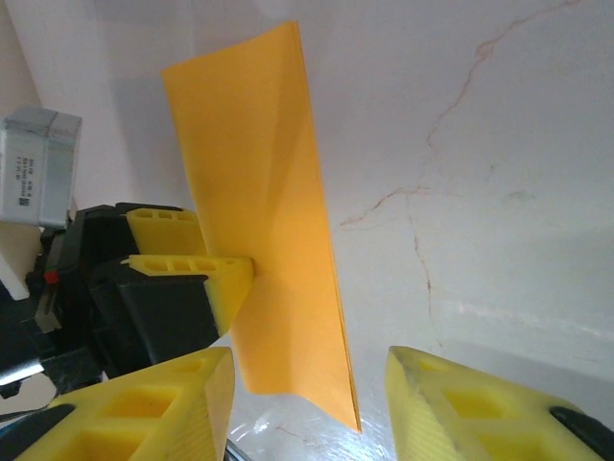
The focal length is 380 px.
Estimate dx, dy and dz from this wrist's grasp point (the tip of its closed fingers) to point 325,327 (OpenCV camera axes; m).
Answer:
(0.009, 0.015, 0.095)

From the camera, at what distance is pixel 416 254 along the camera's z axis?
0.441 ft

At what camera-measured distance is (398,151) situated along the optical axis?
12.7 cm

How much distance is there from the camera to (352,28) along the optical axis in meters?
0.127

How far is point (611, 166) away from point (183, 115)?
0.688 feet

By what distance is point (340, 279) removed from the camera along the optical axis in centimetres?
17.0

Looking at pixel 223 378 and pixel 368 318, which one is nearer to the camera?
pixel 223 378

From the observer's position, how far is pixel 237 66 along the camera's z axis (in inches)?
7.12

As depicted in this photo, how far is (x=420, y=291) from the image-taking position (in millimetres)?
138

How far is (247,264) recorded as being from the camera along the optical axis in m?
0.206

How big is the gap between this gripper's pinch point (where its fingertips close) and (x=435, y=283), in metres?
0.060

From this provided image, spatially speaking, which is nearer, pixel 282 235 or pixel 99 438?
pixel 99 438

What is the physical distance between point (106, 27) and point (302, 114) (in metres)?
0.236

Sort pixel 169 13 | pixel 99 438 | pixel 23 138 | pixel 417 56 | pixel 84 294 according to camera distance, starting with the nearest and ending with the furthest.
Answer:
1. pixel 99 438
2. pixel 417 56
3. pixel 23 138
4. pixel 84 294
5. pixel 169 13

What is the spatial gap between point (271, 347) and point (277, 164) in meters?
0.114

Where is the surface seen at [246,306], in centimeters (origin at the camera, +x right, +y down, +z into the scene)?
(-3.6, 4.7, 23.1)

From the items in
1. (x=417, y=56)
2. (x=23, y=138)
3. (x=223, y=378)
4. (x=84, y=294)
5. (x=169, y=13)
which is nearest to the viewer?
(x=223, y=378)

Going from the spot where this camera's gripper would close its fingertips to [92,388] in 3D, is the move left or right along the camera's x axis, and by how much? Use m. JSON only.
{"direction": "left", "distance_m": 0.041}

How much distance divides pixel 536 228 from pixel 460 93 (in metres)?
0.043

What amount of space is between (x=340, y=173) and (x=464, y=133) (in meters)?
0.054

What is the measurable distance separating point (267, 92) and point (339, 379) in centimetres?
14.5

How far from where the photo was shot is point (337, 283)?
173 millimetres

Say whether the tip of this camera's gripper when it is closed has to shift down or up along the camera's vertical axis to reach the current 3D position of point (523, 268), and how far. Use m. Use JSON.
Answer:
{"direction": "up", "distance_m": 0.023}

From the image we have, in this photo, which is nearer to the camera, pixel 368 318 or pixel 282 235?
pixel 368 318

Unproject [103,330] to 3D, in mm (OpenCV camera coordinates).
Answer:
(-90, 45, 167)

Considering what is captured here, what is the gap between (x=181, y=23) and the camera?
0.208 meters

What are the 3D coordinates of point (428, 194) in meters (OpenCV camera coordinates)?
(0.041, -0.012, 0.124)
